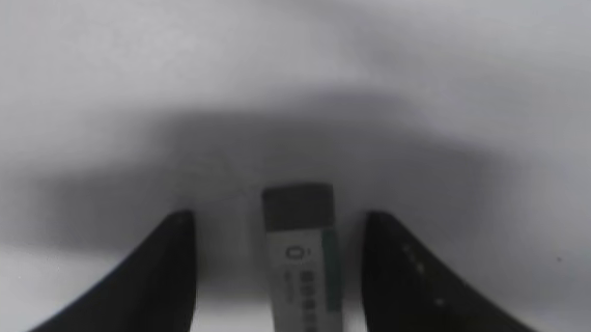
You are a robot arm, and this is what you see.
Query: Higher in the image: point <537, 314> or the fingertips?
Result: In the image, the fingertips appear higher than point <537, 314>.
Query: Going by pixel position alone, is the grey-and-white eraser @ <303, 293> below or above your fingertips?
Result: In the photo, the grey-and-white eraser @ <303, 293> is below the fingertips.
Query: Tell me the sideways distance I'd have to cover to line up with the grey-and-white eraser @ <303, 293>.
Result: 0.6 cm to the right, more or less.
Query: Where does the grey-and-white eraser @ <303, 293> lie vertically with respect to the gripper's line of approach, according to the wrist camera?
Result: Go 0.6 cm down.
